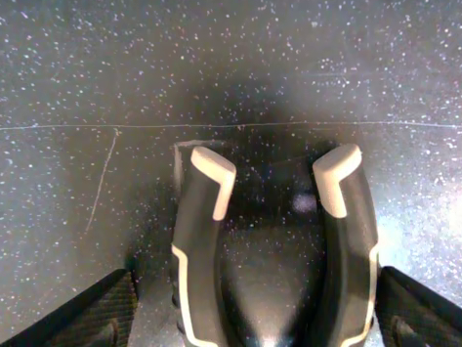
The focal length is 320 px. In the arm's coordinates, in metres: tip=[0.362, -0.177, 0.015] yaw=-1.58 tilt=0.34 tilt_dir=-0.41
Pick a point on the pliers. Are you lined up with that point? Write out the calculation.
Pliers: pixel (202, 230)
Going straight down, the gripper lands at: (247, 284)
Gap right in the image ~ -0.012 m
Gap up in the image ~ 0.023 m
Image right, in the arm's axes = (cos(yaw), sin(yaw)) = (cos(-1.58), sin(-1.58)) = (-0.009, -1.000)
Image up, in the arm's axes = (-sin(yaw), cos(yaw)) = (1.000, -0.009)
Move = gap right * image right + gap up * image up = -0.012 * (-0.009, -1.000) + 0.023 * (1.000, -0.009) = (0.023, 0.012) m
New position = tip + move = (0.362, -0.177) + (0.023, 0.012) = (0.385, -0.165) m
Length of the move = sqrt(0.023**2 + 0.012**2) = 0.026 m
Lined up (within 0.02 m)? 0.026 >= 0.02, so no
